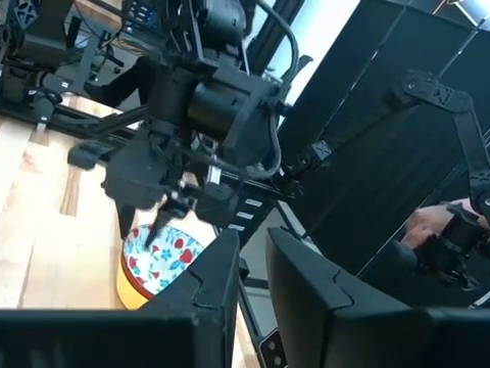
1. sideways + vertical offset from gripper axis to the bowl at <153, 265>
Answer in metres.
left: 0.10, down: 0.19
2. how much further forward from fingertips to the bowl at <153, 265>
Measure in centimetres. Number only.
27
